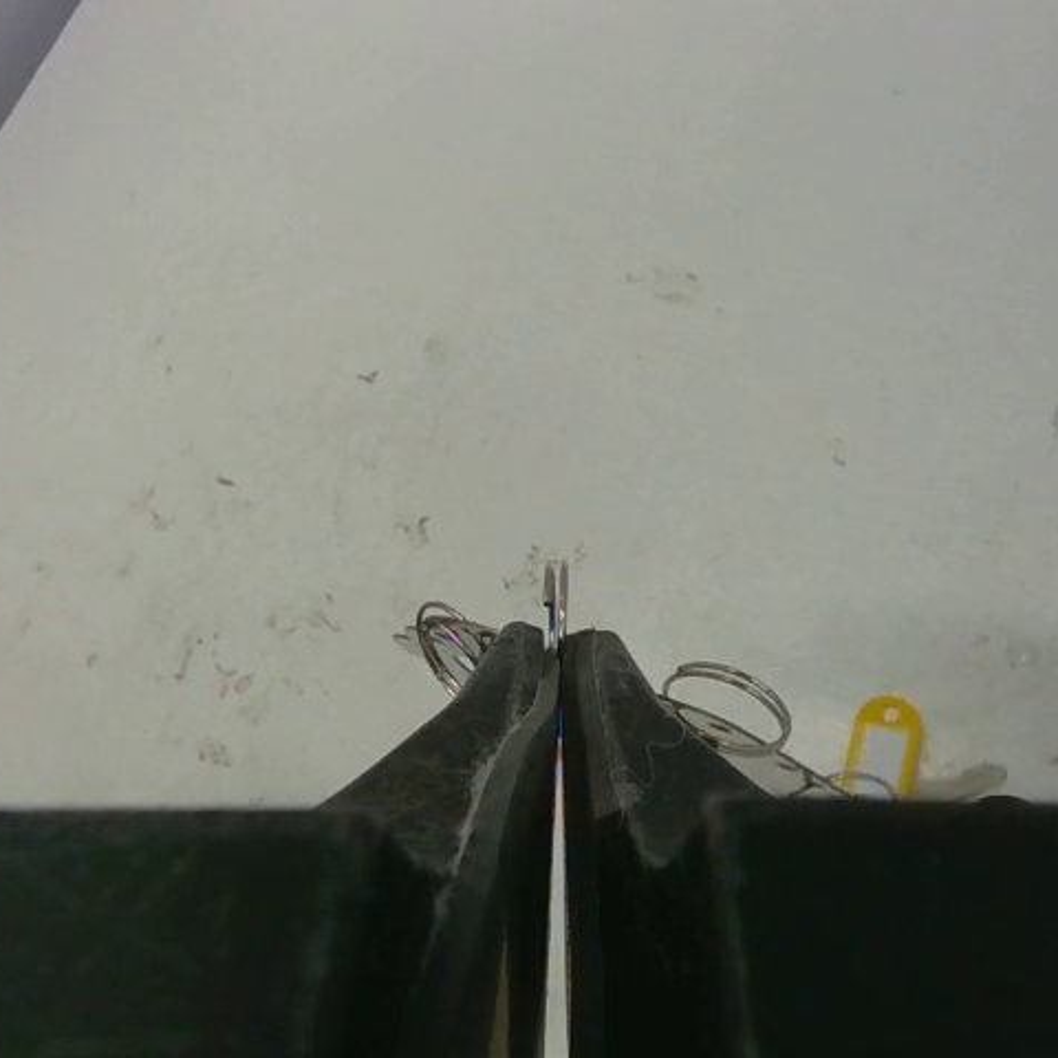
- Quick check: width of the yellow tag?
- Just about 0.023 metres.
